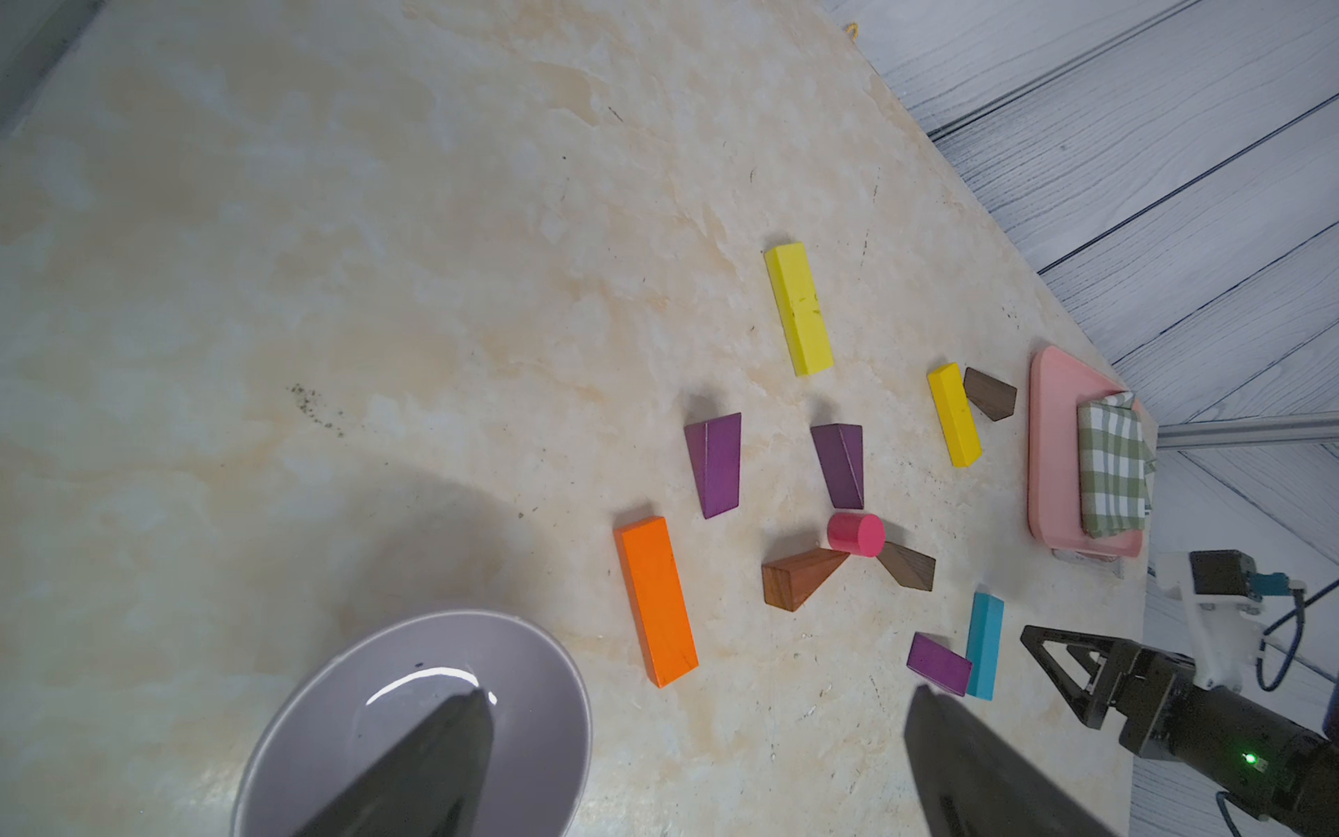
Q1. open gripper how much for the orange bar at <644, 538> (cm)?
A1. 3.1 cm.

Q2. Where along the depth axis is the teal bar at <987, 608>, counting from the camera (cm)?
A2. 44.7 cm.

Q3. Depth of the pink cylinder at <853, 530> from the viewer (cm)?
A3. 34.4 cm.

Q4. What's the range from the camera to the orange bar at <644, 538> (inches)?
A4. 10.8 in.

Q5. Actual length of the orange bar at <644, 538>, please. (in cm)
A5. 9.0 cm.

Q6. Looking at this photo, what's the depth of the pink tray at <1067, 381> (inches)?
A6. 22.9 in.

